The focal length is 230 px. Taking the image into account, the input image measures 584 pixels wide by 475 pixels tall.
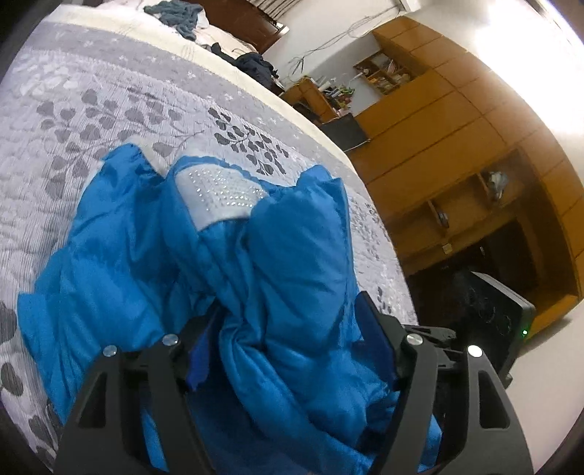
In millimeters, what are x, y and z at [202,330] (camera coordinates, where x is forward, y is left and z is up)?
(84, 39, -37)

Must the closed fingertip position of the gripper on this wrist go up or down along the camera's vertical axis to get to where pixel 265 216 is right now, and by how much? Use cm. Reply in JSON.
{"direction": "up", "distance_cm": 4.7}

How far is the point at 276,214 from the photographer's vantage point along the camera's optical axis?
11.1 centimetres

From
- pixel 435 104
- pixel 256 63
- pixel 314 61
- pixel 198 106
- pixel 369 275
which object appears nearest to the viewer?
pixel 198 106

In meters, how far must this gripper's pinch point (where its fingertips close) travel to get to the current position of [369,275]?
0.353

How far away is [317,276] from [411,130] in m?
1.977

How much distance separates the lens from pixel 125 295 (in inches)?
3.40

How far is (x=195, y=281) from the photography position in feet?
0.367

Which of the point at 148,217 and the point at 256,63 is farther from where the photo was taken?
the point at 256,63

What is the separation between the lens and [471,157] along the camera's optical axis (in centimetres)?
122.3

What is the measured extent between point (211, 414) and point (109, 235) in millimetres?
119

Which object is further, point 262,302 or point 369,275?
point 369,275

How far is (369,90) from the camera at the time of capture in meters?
2.414

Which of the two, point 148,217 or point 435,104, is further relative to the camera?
point 435,104

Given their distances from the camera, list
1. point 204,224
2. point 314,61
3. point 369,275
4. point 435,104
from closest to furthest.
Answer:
point 204,224, point 369,275, point 435,104, point 314,61

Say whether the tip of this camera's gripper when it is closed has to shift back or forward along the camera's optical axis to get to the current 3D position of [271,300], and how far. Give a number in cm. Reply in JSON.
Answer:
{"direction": "back", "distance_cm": 2.6}

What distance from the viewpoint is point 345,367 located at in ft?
0.341

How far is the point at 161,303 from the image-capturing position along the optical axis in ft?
0.344

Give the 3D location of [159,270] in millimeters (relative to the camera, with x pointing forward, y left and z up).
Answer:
(110, 77, -17)

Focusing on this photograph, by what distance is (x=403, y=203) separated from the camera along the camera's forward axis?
1.569 m

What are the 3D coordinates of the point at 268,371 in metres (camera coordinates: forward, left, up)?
(0.096, 0.013, -0.063)

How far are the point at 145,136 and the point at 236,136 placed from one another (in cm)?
15.3

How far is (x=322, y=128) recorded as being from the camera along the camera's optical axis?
1.939 meters

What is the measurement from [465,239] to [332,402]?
87.89 inches

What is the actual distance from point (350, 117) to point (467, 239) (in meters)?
1.615

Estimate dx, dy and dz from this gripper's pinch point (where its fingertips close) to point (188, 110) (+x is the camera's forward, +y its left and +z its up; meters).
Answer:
(0.123, 0.152, 0.222)

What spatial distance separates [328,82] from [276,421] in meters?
3.137
